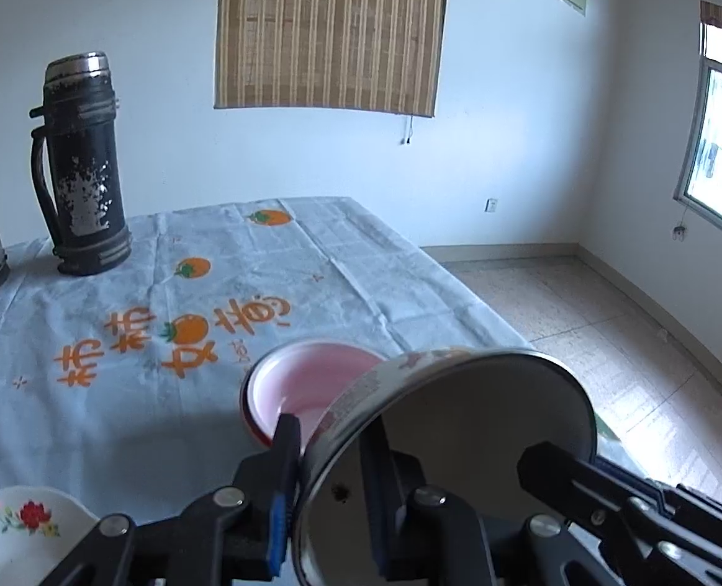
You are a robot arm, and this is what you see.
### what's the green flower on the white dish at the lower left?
the flower is red, not green

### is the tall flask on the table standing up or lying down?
standing upright

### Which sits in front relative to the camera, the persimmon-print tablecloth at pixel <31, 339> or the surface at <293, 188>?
The persimmon-print tablecloth at pixel <31, 339>

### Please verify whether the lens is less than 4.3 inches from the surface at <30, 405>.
No

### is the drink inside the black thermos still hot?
can't tell from a photo whether there's a drink in it or how warm it is.

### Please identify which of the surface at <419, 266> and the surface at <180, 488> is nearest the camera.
The surface at <180, 488>

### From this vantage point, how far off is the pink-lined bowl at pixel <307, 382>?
Roughly 11.6 inches

